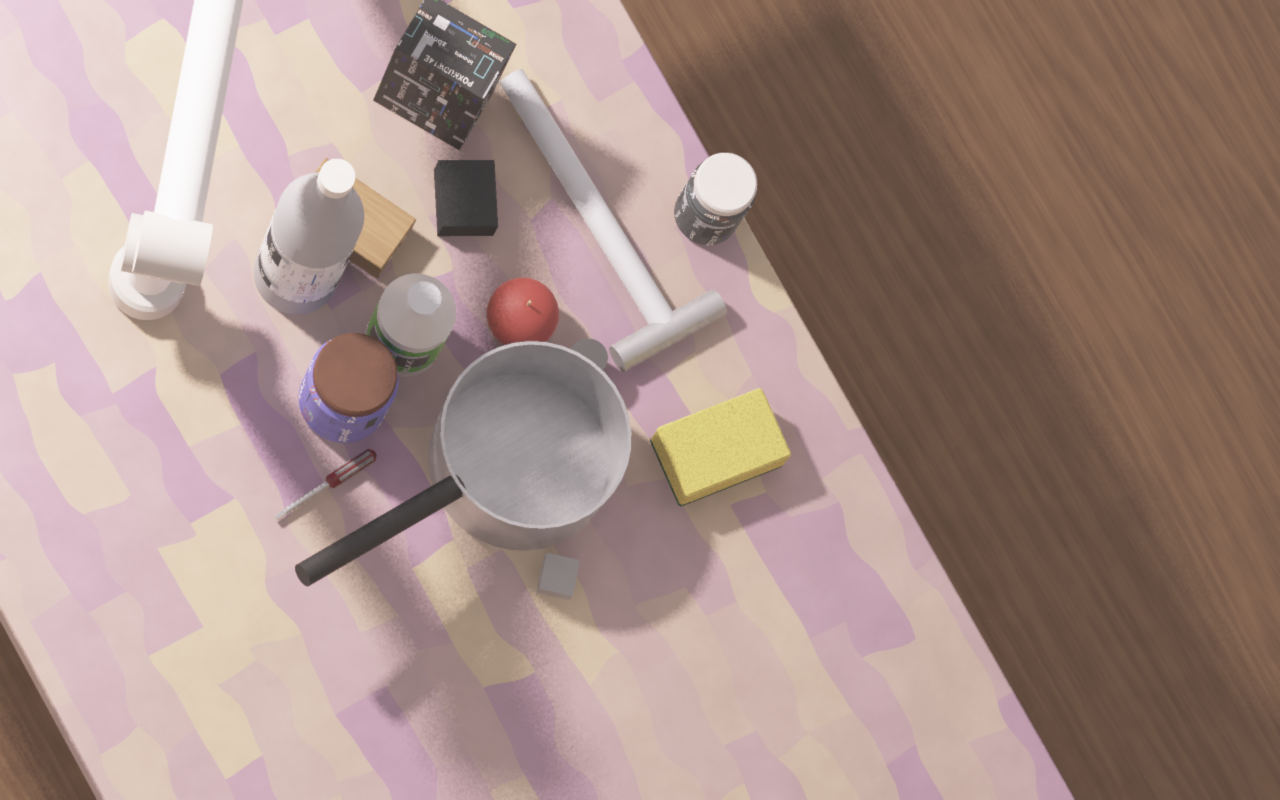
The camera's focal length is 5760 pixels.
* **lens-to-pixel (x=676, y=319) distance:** 5.18 metres
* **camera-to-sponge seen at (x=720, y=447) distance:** 5.15 metres
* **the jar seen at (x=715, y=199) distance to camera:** 5.14 metres
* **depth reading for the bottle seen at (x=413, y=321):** 5.04 metres
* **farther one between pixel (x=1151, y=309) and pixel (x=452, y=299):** pixel (x=1151, y=309)
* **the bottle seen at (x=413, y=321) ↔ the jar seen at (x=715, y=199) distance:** 0.30 metres
